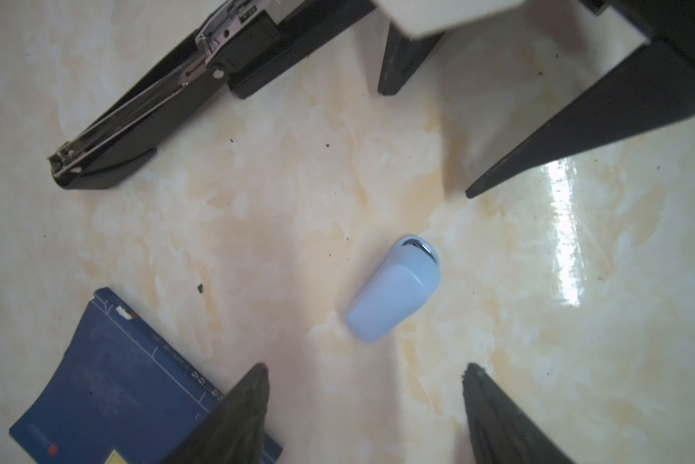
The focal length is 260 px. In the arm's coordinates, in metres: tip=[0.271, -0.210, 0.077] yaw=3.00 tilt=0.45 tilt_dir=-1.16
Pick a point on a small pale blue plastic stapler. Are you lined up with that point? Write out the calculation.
Small pale blue plastic stapler: pixel (395, 295)
Going straight down, the gripper lands at: (382, 326)
Offset right in the image ~ 0.007 m
Offset up in the image ~ 0.017 m
Image right, in the arm's axes = (cos(yaw), sin(yaw)) = (cos(3.00), sin(3.00)) = (-0.990, 0.141)
Image up, in the arm's axes = (-sin(yaw), cos(yaw)) = (-0.141, -0.990)
Move = offset right * image right + offset up * image up = 0.007 * (-0.990, 0.141) + 0.017 * (-0.141, -0.990) = (-0.009, -0.016) m
Target = tip + move = (0.271, -0.210) + (-0.009, -0.016) = (0.262, -0.226) m
Length of the move = sqrt((-0.009)**2 + (-0.016)**2) = 0.018 m
Lined up (within 0.02 m)? 0.018 < 0.02, so yes
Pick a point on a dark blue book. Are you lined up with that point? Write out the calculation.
Dark blue book: pixel (118, 380)
Going straight down, the gripper lands at: (382, 326)
Offset right in the image ~ -0.209 m
Offset up in the image ~ -0.069 m
Image right, in the arm's axes = (cos(yaw), sin(yaw)) = (cos(3.00), sin(3.00)) = (-0.990, 0.141)
Image up, in the arm's axes = (-sin(yaw), cos(yaw)) = (-0.141, -0.990)
Move = offset right * image right + offset up * image up = -0.209 * (-0.990, 0.141) + (-0.069) * (-0.141, -0.990) = (0.217, 0.039) m
Target = tip + move = (0.271, -0.210) + (0.217, 0.039) = (0.488, -0.171) m
Length of the move = sqrt(0.217**2 + 0.039**2) = 0.220 m
Lined up (within 0.02 m)? 0.220 >= 0.02, so no
